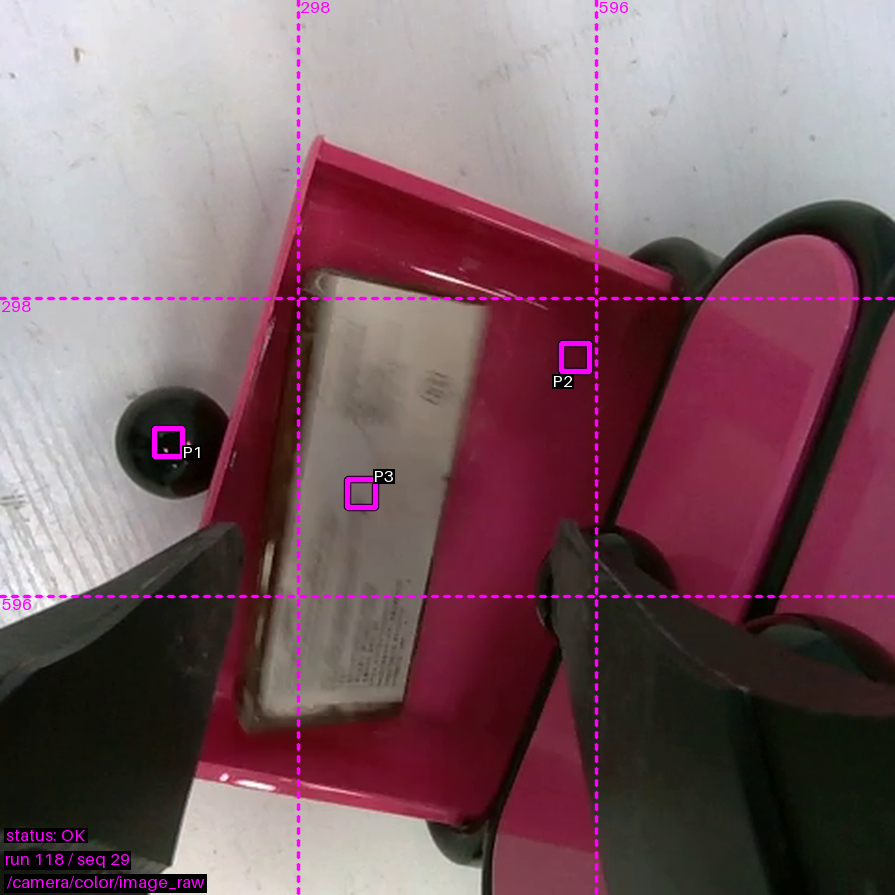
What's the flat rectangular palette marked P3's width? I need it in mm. 48
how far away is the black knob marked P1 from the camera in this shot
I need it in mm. 187
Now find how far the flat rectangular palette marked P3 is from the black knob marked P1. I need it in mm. 53
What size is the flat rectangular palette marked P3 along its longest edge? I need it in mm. 125
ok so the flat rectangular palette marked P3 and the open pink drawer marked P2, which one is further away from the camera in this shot open pink drawer
